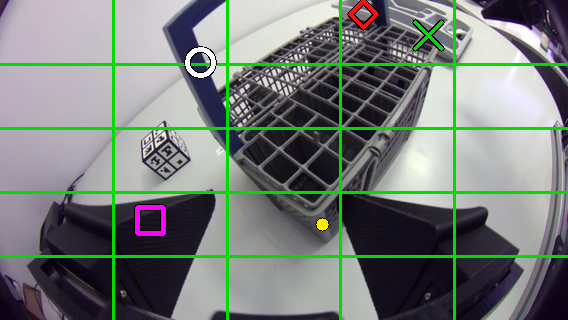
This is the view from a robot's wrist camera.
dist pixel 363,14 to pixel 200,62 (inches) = 18.6
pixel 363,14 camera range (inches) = 15.0
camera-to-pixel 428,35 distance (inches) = 12.7
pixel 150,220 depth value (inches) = 2.1
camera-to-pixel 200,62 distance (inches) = 3.6
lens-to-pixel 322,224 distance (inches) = 4.8
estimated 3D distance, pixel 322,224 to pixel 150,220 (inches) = 4.0
